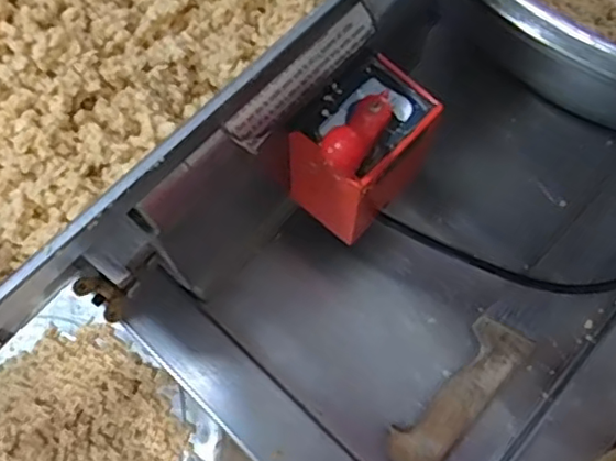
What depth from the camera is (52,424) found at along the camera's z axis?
2.523ft

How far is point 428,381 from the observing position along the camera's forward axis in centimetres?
52.8

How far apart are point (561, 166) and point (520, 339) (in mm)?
166

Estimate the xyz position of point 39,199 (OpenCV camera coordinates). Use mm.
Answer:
(-112, -13, 280)

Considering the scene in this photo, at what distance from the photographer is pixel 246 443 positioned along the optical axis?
19.44 inches

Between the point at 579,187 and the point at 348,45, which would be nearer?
the point at 348,45

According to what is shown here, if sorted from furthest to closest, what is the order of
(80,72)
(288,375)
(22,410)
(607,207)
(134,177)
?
1. (22,410)
2. (607,207)
3. (288,375)
4. (80,72)
5. (134,177)

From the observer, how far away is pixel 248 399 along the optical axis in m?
0.506

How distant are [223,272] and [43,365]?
41.7 cm

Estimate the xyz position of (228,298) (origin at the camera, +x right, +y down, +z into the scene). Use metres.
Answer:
(-0.063, 0.054, 0.540)

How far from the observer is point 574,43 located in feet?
1.358

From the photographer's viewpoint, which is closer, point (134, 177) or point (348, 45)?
point (134, 177)

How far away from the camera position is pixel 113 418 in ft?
2.631

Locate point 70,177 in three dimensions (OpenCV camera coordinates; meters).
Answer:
(-0.101, -0.023, 0.286)

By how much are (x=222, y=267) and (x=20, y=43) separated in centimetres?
29.3

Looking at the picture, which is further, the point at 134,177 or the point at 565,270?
the point at 565,270

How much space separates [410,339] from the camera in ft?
1.782

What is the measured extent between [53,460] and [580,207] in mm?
592

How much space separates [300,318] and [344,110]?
205 mm

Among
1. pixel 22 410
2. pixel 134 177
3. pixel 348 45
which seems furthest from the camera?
pixel 22 410

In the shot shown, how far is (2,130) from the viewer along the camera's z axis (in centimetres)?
28.3

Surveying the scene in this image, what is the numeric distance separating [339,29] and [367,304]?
243mm

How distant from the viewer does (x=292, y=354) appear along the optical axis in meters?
0.533
